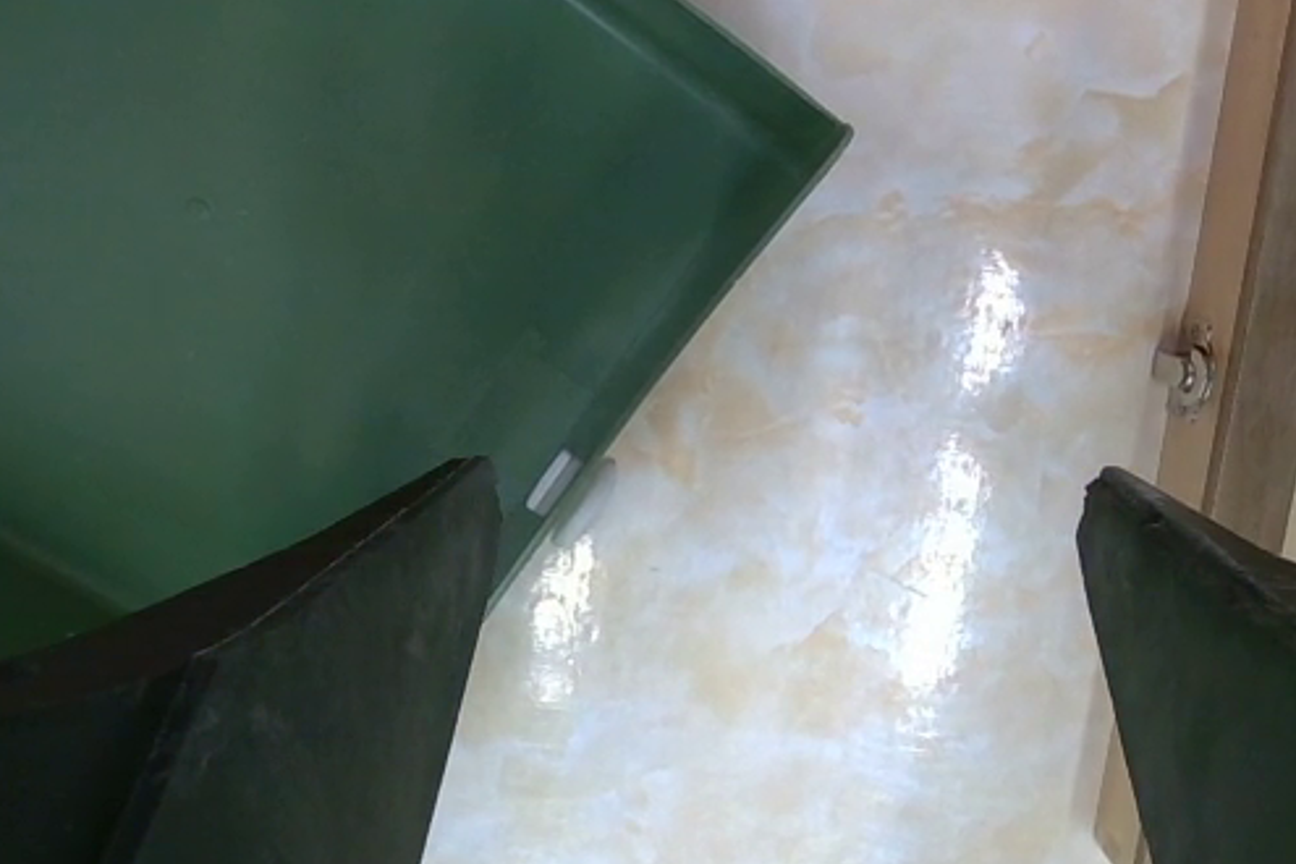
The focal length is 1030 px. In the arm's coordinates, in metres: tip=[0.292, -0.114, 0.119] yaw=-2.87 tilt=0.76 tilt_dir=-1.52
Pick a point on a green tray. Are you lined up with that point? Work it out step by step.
Green tray: pixel (339, 179)
Going straight down, the gripper lands at: (703, 384)
Gap right in the image ≈ -0.081 m
Gap up in the image ≈ 0.051 m
Image right, in the arm's axes = (cos(yaw), sin(yaw)) = (cos(-2.87), sin(-2.87)) = (-0.963, -0.268)
Image up, in the arm's axes = (-sin(yaw), cos(yaw)) = (0.268, -0.963)
Move = gap right × image right + gap up × image up = -0.081 × (-0.963, -0.268) + 0.051 × (0.268, -0.963) = (0.092, -0.027) m
New position = tip + move = (0.292, -0.114) + (0.092, -0.027) = (0.384, -0.141) m
Distance to move = √(0.092² + (-0.027)²) = 0.096 m
Lined up (within 0.02 m)? 0.096 ≥ 0.02, so no
